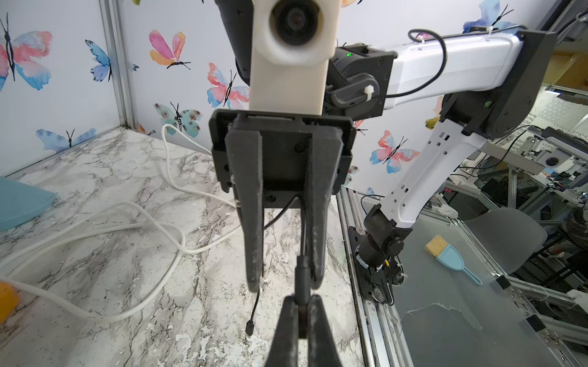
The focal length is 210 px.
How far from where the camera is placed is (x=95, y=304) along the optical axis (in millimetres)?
296

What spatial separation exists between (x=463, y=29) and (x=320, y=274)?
2.388ft

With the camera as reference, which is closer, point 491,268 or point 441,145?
point 441,145

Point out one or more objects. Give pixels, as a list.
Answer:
- thin black cable (255,304)
- white cord (127,225)

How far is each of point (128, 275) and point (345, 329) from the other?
0.386 meters

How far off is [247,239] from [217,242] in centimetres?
37.0

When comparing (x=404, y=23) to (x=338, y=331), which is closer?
(x=338, y=331)

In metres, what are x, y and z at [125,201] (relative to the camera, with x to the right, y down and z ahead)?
(-0.351, 0.027, 0.421)

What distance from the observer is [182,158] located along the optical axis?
61.5 centimetres

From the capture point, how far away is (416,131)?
2.205ft

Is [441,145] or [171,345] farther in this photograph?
[441,145]

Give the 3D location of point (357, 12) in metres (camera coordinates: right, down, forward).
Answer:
(0.152, -0.406, 0.514)

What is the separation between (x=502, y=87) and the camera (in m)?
0.269

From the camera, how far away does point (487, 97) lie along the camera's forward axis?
0.285 metres

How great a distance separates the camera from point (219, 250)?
1.395 ft

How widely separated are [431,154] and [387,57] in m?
0.226

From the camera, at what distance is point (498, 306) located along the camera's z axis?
562 millimetres

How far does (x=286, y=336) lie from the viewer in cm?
6.9
